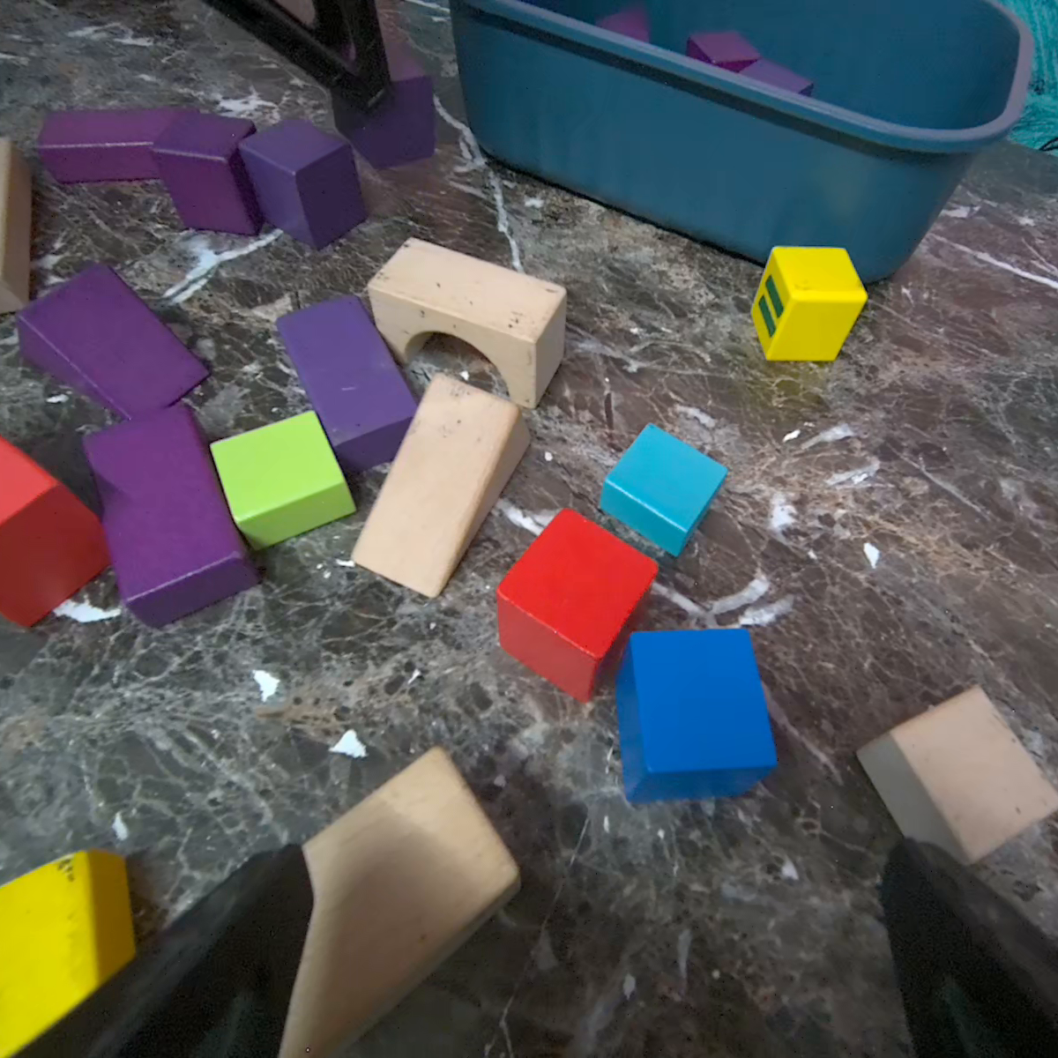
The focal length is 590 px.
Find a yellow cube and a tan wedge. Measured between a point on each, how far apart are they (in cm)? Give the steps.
Yellow cube: pixel (808, 301), depth ≈ 21.4 cm
Tan wedge: pixel (398, 879), depth ≈ 11.0 cm
Difference in the image plane ≈ 18.0 cm
Depth difference = 21.4 - 11.0 = 10.4 cm
Total distance = √(difference in the image plane² + depth difference²) = √(18.0² + 10.4²) = 20.8 cm
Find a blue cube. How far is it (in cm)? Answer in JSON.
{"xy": [693, 716], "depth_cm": 13.0}
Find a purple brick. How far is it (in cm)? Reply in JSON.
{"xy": [393, 121], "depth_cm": 23.9}
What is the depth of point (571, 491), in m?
0.20
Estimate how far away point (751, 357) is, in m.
0.24
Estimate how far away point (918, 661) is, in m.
0.17
